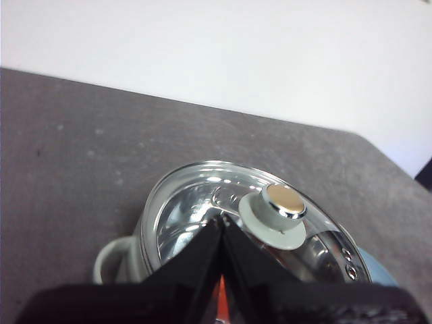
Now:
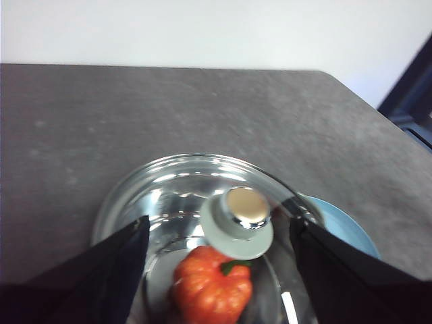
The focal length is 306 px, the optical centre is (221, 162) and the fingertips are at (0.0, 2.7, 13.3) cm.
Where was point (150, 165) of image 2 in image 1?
[199, 165]
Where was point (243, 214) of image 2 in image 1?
[281, 204]
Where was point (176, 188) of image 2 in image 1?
[216, 194]
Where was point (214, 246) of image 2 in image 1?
[253, 233]
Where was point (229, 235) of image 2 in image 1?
[266, 225]
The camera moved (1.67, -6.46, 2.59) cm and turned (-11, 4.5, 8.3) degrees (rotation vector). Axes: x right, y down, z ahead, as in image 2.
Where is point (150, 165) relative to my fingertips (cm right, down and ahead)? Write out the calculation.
In image 1: (199, 165)
Lens distortion: small
Corrected for the turn = (199, 165) rotated by (11, -4.5, -8.3) degrees = (170, 111)
Parallax in y = 111 − 165 = -54 px
Pixels from centre = 111 − 162 = -51 px
Depth = (focal length × move down − pixels from centre × move ahead) / parallax = (306 × (-6.46) − (-51) × 2.59) / (-54) = (-1976.76 − (-132.09)) / (-54) = -1844.67 / (-54) = 34.2 cm
Right of the camera = (x − centre x) × depth / focal length = (150 − 221) × 34.2 / 306 = -7.9 cm
Down from the camera = (y − centre y) × depth / focal length = (165 − 162) × 34.2 / 306 = 0.3 cm
From the fingertips = (right, down, depth) − fingertips = (-7.9, 0.3, 34.2) − (0.0, 2.7, 13.3) = (-7.9, -2.4, 20.9) cm
Between the fingers? no
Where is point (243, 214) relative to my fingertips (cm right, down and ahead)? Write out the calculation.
In image 1: (281, 204)
Lens distortion: small
Corrected for the turn = (281, 204) rotated by (11, -4.5, -8.3) degrees = (257, 138)
Parallax in y = 138 − 214 = -76 px
Pixels from centre = 138 − 162 = -24 px
Depth = (focal length × move down − pixels from centre × move ahead) / parallax = (306 × (-6.46) − (-24) × 2.59) / (-76) = (-1976.76 − (-62.16)) / (-76) = -1914.6 / (-76) = 25.2 cm
Right of the camera = (x − centre x) × depth / focal length = (243 − 221) × 25.2 / 306 = 1.8 cm
Down from the camera = (y − centre y) × depth / focal length = (214 − 162) × 25.2 / 306 = 4.3 cm
From the fingertips = (right, down, depth) − fingertips = (1.8, 4.3, 25.2) − (0.0, 2.7, 13.3) = (1.8, 1.6, 11.9) cm
Between the fingers? no
